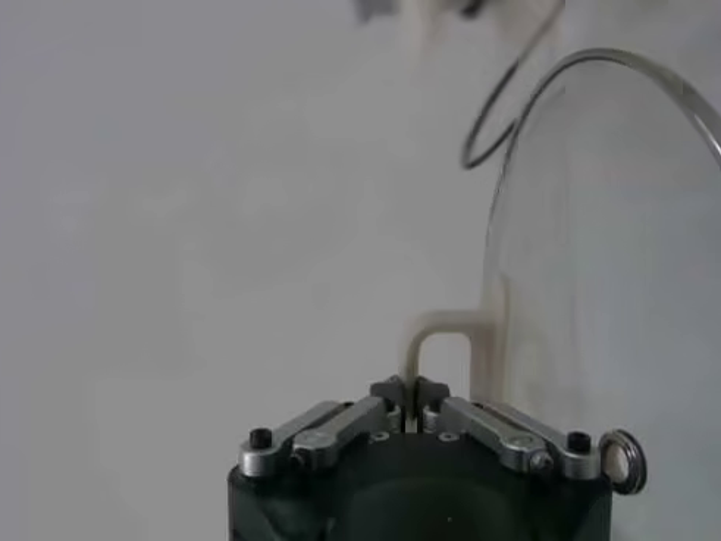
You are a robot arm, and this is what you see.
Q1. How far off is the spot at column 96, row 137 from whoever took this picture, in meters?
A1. 0.580

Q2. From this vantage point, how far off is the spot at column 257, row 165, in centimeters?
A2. 55.8

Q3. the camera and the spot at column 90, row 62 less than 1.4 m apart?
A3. yes

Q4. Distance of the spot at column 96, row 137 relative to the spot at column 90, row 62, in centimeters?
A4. 8.7

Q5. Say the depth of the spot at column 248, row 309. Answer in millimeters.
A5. 565

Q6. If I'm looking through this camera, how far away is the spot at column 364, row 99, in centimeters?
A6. 54.5

